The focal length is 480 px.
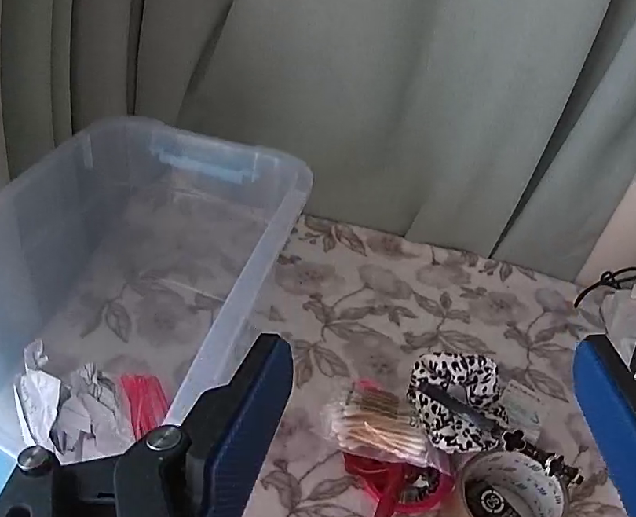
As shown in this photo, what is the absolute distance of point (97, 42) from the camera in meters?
0.485

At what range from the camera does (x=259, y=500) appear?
330 mm

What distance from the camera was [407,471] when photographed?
0.324 meters

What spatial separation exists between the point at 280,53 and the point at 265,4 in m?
0.064

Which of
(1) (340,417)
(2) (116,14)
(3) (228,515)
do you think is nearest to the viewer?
(3) (228,515)

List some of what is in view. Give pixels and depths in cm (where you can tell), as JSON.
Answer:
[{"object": "leopard scrunchie", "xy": [455, 395], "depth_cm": 33.6}, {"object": "clear plastic bin", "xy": [244, 272]}, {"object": "red hair clip", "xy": [389, 489], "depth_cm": 32.3}]

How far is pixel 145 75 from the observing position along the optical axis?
56.1cm

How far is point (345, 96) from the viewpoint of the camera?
564mm

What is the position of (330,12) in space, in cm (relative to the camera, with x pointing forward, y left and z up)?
(49.2, -0.5, 27.2)

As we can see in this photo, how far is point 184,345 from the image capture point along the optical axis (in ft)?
1.449

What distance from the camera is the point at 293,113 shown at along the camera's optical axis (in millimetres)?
590

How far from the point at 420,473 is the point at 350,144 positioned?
41.8cm

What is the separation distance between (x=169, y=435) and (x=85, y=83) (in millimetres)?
553

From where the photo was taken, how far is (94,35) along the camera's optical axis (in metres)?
0.477

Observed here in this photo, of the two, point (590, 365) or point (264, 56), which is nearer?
point (590, 365)

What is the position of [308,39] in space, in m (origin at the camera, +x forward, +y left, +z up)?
(0.518, 0.019, 0.249)

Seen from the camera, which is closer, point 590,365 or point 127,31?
point 590,365

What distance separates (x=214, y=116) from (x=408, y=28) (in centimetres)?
27.3
